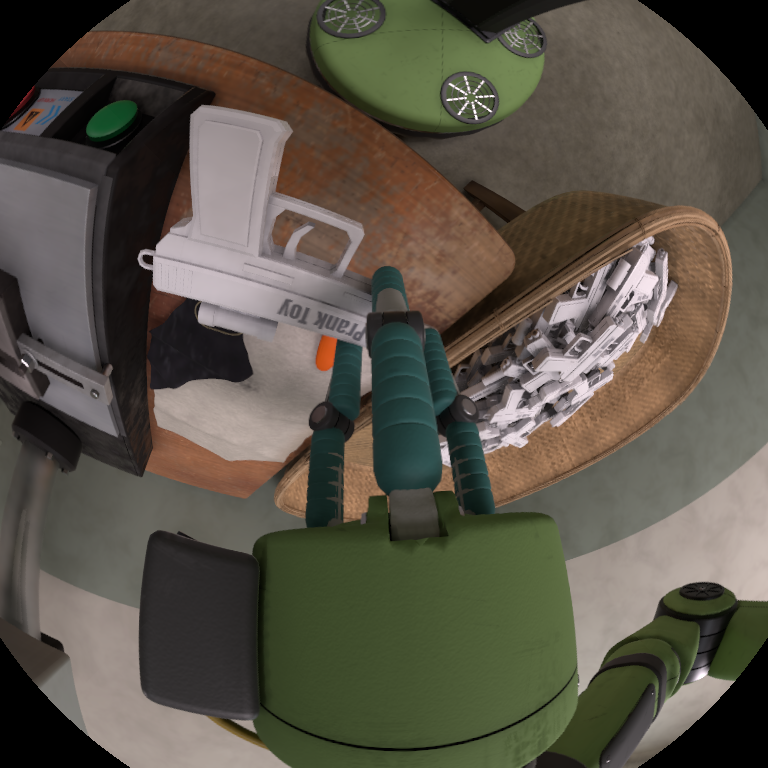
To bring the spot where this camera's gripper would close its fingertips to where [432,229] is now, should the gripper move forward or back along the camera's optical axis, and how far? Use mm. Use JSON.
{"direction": "forward", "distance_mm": 53}

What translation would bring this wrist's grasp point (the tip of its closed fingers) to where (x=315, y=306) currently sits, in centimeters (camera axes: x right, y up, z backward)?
(-3.2, 1.0, 1.5)

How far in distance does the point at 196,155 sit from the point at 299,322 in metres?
0.085

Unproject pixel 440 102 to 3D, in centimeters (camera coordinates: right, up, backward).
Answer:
(12.0, 59.9, -36.3)

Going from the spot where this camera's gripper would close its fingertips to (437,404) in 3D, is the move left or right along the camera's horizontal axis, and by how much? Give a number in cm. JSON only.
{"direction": "right", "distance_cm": 1.9}

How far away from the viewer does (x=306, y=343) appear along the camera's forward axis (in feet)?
0.837

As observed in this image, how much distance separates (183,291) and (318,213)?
0.068 metres

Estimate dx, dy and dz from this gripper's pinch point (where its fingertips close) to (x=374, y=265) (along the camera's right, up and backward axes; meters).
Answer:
(-0.010, 0.070, -0.075)

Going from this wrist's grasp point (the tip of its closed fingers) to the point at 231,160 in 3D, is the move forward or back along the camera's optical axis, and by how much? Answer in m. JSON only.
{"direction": "back", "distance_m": 0.069}

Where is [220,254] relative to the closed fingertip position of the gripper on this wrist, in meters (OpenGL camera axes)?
(-0.067, 0.028, 0.041)

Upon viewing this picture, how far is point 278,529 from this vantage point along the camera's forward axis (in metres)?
0.732

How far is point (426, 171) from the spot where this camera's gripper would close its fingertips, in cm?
12.3

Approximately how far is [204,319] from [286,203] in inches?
2.65

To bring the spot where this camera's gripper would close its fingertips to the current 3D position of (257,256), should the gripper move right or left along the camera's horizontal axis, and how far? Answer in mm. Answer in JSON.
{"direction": "left", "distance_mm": 52}

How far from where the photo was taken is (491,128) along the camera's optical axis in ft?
1.793

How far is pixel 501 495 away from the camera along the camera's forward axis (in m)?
0.930

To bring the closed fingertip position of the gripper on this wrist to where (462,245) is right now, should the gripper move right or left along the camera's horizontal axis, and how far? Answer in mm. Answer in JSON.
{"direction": "right", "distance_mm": 59}

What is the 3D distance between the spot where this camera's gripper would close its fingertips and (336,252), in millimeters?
106

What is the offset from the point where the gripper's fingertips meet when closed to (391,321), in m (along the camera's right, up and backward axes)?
(-0.001, -0.006, 0.054)

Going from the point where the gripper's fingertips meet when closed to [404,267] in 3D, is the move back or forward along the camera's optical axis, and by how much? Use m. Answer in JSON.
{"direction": "forward", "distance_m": 0.078}
